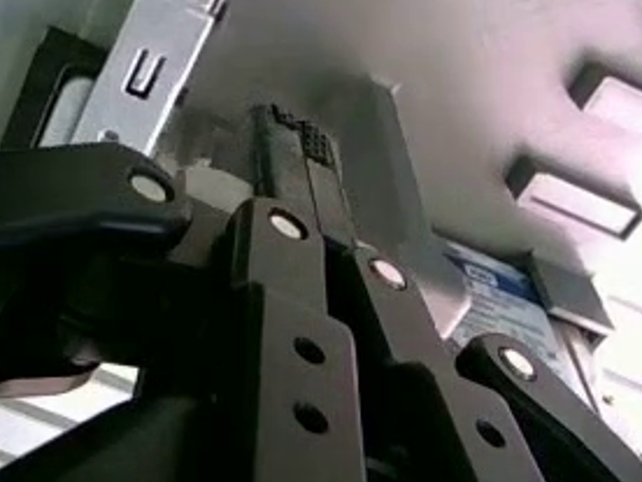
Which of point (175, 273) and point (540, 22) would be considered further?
point (540, 22)

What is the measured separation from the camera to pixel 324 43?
36.8 centimetres

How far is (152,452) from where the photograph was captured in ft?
0.27

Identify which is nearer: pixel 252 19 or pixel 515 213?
pixel 252 19

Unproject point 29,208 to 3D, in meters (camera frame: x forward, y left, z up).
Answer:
(0.098, 0.032, 0.004)

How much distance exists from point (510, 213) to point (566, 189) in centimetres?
2.6

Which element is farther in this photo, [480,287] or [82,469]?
[480,287]

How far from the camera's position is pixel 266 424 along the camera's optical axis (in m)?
0.08

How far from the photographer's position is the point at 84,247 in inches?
4.11

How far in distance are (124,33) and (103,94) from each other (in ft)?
0.05

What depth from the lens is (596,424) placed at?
0.12 metres

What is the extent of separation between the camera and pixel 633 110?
1.259 feet

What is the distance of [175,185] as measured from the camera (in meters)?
0.12

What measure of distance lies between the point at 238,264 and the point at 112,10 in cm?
11.0

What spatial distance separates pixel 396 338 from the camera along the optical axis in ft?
0.37

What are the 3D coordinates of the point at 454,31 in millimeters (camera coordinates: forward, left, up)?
(368, -52, 82)

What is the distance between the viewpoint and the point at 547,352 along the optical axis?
0.38 meters

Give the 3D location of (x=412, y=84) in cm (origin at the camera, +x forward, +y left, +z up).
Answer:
(37.9, -3.6, 6.3)

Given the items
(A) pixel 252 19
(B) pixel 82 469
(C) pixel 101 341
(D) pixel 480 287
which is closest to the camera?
(B) pixel 82 469

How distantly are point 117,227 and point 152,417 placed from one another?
1.08 inches

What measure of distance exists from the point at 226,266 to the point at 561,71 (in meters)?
0.29

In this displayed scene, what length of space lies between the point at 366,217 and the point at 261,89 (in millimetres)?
97

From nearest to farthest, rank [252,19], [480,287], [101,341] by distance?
[101,341] < [252,19] < [480,287]
